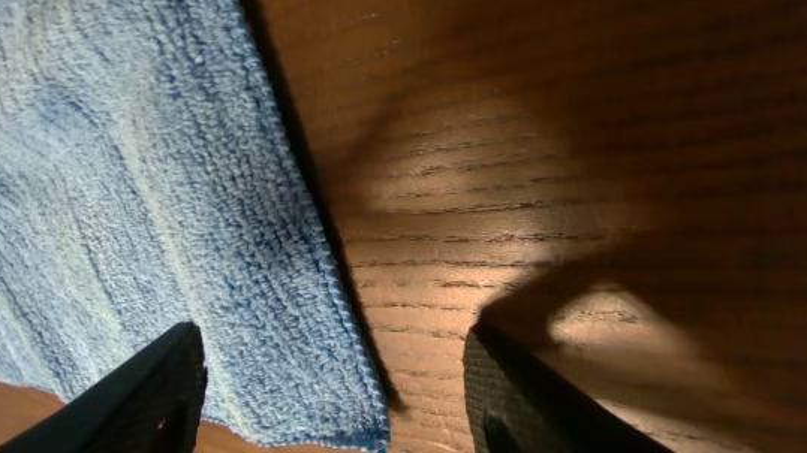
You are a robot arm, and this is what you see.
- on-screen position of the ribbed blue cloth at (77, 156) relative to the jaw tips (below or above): above
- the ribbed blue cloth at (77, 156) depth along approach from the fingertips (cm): 5.1
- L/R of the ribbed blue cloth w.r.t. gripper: left
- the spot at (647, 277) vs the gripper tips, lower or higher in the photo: higher
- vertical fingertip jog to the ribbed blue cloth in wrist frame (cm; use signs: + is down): -2.3
